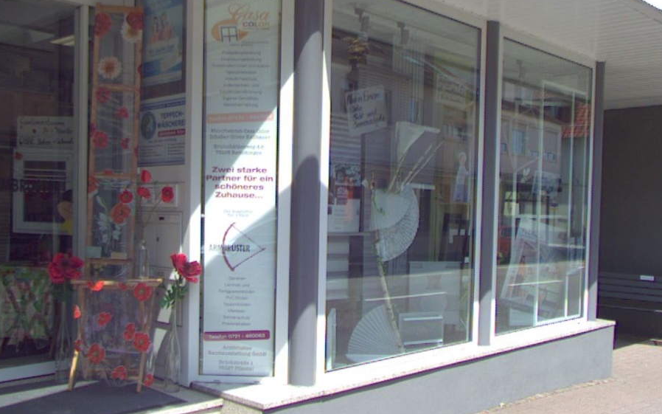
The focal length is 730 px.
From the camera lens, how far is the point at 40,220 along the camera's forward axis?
5.19 metres

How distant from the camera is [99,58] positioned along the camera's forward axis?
4.49 metres

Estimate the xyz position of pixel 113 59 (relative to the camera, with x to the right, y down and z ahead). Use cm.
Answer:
(-138, -90, 451)

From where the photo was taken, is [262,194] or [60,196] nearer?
[262,194]

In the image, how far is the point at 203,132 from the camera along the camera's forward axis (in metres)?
4.33

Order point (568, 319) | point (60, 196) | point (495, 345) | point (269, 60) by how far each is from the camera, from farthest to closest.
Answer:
point (568, 319), point (495, 345), point (60, 196), point (269, 60)

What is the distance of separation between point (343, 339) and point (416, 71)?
7.14 ft

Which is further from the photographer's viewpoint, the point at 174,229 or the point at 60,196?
the point at 60,196

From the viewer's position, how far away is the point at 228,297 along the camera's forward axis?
429cm

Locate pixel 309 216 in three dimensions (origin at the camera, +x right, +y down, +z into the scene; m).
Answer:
(-0.13, 0.05, 4.25)

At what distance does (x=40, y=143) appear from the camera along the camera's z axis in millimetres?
5220

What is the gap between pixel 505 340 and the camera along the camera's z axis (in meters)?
6.05

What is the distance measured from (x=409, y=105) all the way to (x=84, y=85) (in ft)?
8.73

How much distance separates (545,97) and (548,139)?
0.46 m

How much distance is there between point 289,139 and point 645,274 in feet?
23.7

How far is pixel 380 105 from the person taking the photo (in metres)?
5.53

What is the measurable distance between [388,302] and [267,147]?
1666 millimetres

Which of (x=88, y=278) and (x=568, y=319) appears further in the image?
(x=568, y=319)

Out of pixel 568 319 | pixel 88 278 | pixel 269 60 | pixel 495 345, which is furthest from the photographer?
pixel 568 319

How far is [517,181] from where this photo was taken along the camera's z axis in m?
7.18

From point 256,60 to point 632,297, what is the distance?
782 centimetres

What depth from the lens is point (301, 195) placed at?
4276mm

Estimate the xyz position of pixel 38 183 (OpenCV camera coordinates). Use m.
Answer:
(-2.18, -0.17, 5.25)
